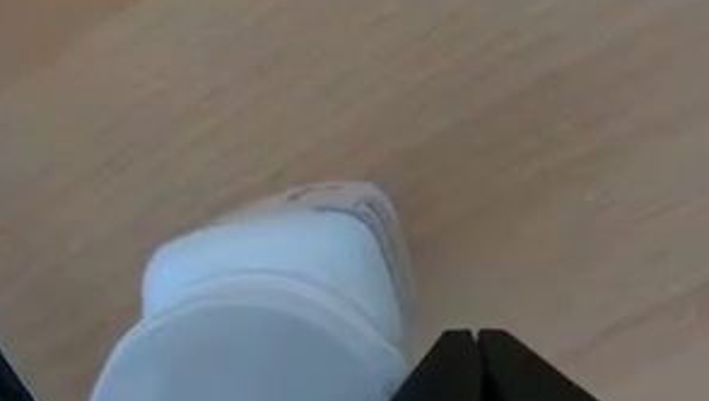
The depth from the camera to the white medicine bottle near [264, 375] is 9.7 cm.
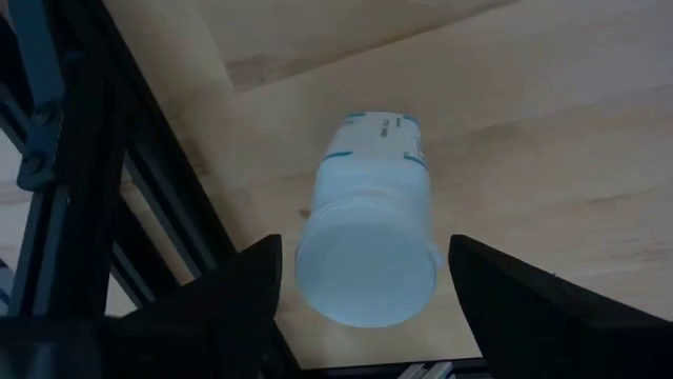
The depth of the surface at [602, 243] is 17.0 cm.
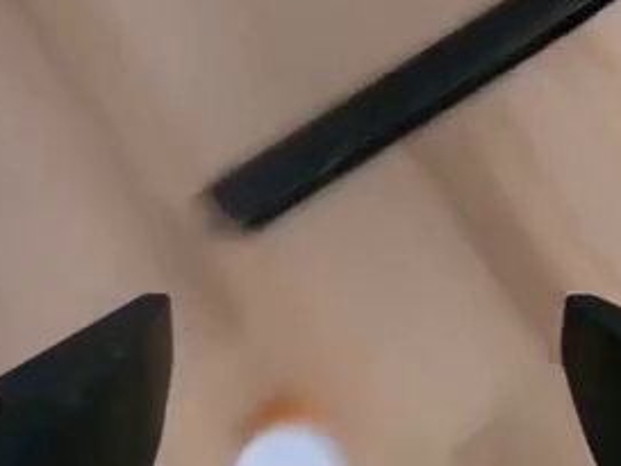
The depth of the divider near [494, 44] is 18.2 cm.
